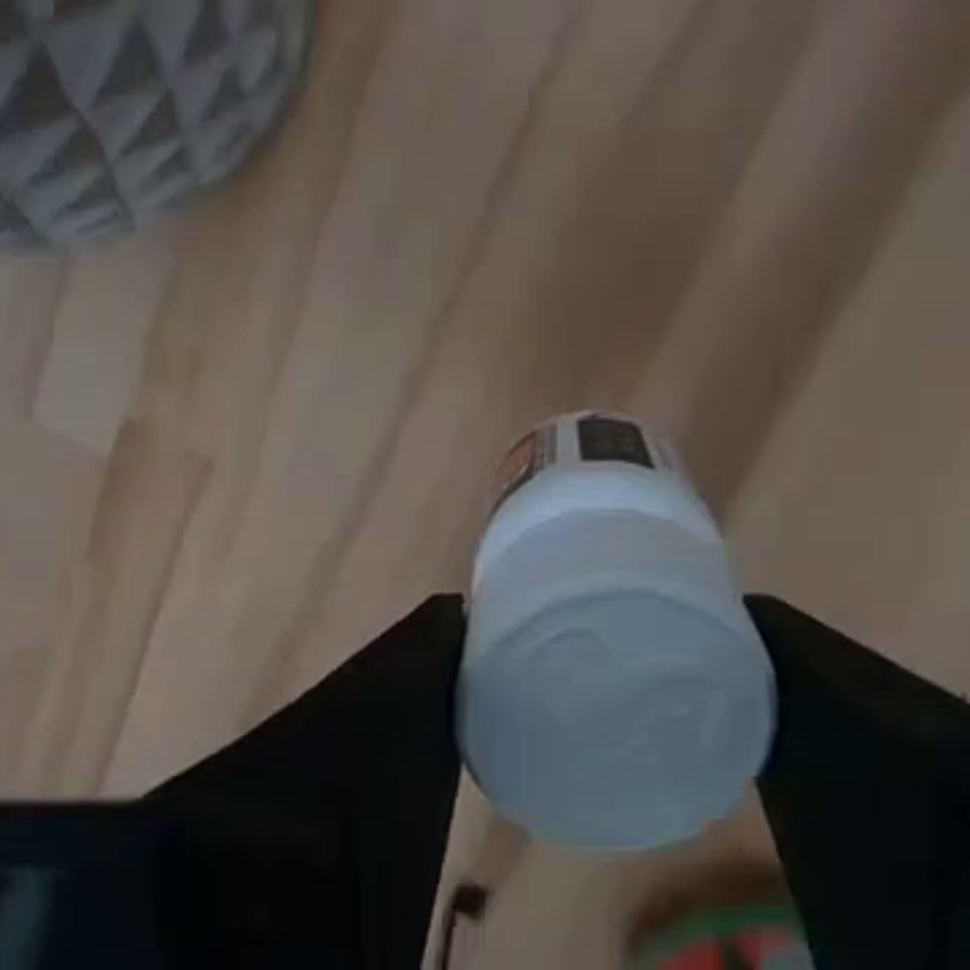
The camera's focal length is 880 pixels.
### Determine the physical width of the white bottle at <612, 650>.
Approximately 3.0 centimetres.

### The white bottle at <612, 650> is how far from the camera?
Approximately 8.6 centimetres.

